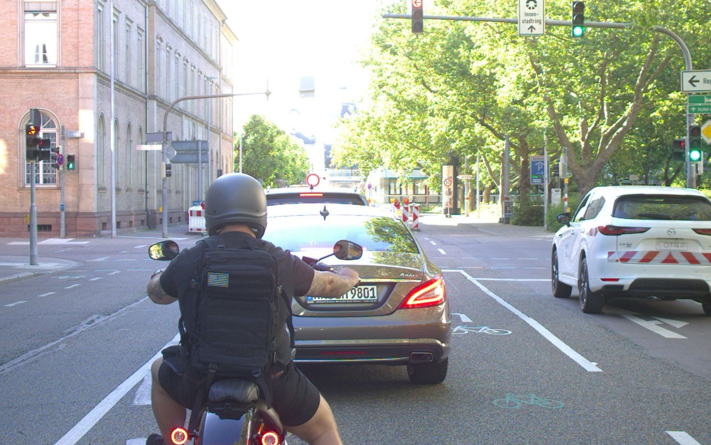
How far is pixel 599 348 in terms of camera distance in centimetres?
1368

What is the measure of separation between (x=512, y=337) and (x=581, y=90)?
44.5 meters

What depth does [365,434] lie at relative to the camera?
28.4 ft

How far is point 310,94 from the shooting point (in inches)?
2039

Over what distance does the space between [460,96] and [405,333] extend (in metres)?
61.1

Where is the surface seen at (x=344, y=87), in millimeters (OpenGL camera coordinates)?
(-411, 5152, -51728)

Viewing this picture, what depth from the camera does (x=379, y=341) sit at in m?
9.61

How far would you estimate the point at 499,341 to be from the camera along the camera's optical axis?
14184 mm

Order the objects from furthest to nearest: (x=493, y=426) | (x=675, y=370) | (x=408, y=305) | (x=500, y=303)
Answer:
(x=500, y=303), (x=675, y=370), (x=408, y=305), (x=493, y=426)

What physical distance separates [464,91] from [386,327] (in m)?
60.8

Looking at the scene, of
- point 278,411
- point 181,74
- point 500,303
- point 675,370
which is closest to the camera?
point 278,411

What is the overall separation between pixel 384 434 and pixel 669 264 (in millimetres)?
8637

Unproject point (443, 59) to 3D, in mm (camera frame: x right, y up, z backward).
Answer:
(4889, 9047, -75328)

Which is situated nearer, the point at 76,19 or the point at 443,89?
the point at 76,19

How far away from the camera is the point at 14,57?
48.3 meters

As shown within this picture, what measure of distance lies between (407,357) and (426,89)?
224ft

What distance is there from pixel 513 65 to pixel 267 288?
5657cm

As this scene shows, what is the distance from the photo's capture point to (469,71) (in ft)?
228

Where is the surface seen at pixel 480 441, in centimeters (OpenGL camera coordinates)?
(77, -134, -838)

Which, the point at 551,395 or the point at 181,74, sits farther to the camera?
the point at 181,74

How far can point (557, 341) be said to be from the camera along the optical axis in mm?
14135

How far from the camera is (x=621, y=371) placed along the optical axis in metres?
11.8
